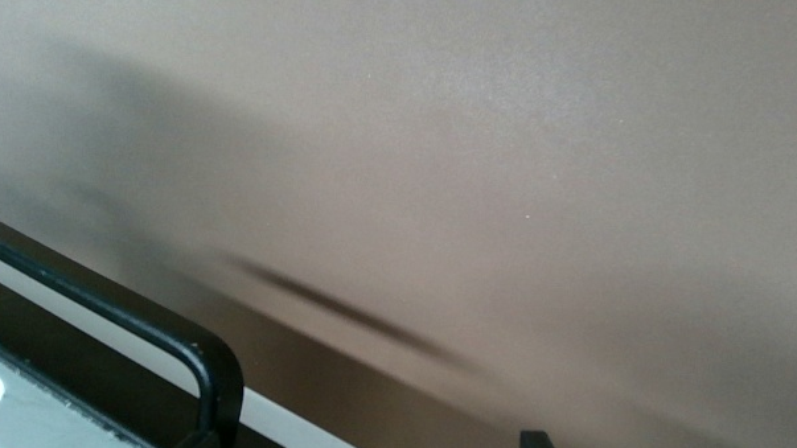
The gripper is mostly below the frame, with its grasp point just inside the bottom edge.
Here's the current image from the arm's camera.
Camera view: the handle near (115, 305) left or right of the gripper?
left
